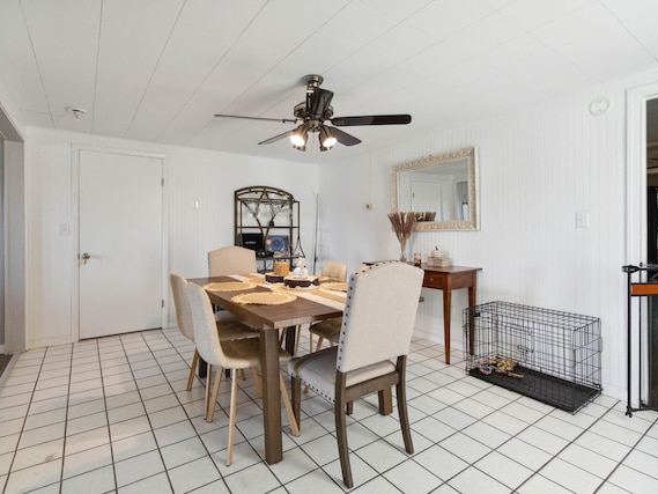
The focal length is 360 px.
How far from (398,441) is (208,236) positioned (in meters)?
3.38

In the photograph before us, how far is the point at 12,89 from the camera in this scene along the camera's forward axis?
2.57m

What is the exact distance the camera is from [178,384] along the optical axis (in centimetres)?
267

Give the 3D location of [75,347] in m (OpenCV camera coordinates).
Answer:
(-2.53, 1.00, 3.57)

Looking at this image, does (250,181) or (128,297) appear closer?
(128,297)

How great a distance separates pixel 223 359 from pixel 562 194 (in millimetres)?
2663

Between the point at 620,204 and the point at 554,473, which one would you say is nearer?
the point at 554,473

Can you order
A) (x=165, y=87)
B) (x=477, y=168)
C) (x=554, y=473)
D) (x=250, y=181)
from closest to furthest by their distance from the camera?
1. (x=554, y=473)
2. (x=165, y=87)
3. (x=477, y=168)
4. (x=250, y=181)

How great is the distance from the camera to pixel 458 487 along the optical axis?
1617mm

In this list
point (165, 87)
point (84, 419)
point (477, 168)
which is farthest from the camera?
point (477, 168)

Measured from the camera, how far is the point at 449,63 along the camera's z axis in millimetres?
2221

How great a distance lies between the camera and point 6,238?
10.7 ft

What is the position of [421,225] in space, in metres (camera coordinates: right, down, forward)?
(0.97, -0.23, 3.81)

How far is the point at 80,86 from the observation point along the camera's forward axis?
253cm

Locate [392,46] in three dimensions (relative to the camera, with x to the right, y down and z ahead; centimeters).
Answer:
(35, -111, 202)

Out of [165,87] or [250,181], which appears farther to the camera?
[250,181]

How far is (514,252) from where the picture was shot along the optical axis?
10.1ft

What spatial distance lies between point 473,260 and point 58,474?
3255mm

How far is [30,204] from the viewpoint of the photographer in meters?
3.51

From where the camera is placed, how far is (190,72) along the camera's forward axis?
2318 mm

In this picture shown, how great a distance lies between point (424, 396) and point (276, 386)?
1211 mm

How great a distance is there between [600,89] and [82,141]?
4.62 metres

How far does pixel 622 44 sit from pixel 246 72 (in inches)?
85.3
